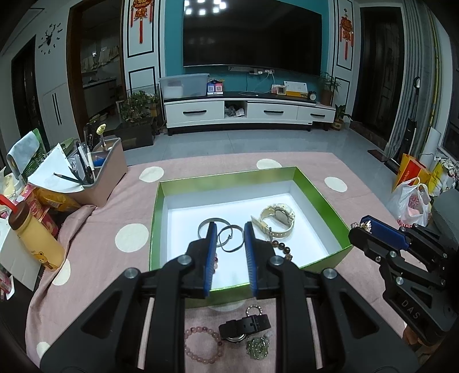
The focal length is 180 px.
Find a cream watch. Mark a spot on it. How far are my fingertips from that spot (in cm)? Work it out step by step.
Where the fingertips would meet: pixel (229, 227), depth ≈ 13.1 cm
Cream watch: pixel (281, 211), depth ≈ 30.2 cm
Ahead = object depth - fingertip depth = 30.2 - 13.1 = 17.1 cm
Right of the fingertips ≈ 9.3 cm
Down from the fingertips ≈ 1.9 cm
Straight-line distance = sqrt(ahead^2 + right^2 + down^2) = sqrt(17.1^2 + 9.3^2 + 1.9^2) = 19.6 cm
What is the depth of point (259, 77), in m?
1.795
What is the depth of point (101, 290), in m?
0.188
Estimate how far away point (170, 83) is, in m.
1.448
